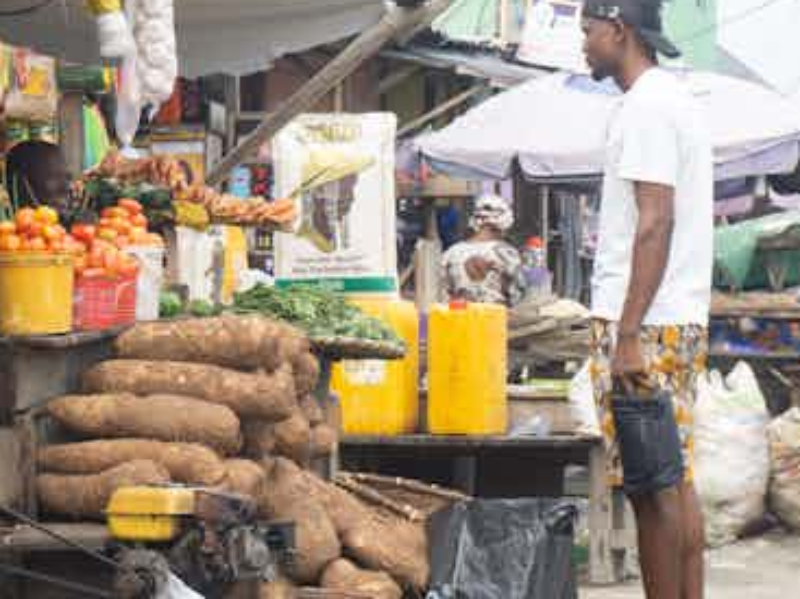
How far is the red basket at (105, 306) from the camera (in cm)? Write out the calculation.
Edges: (74, 302), (136, 302)
Actual span ≈ 24.2 cm
Span in the image = 136 - 74 = 62 px
Focal length ≈ 1830 px
Depth = focal length * actual span / span in the image = 1830 * 24.2 / 62 = 714.3 cm
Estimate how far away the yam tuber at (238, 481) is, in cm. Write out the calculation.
Edges: (223, 462), (264, 478)
Actual span ≈ 16.4 cm
Span in the image = sqrt((264 - 223)^2 + (478 - 462)^2) = 44 px
Depth = focal length * actual span / span in the image = 1830 * 16.4 / 44 = 682.1 cm
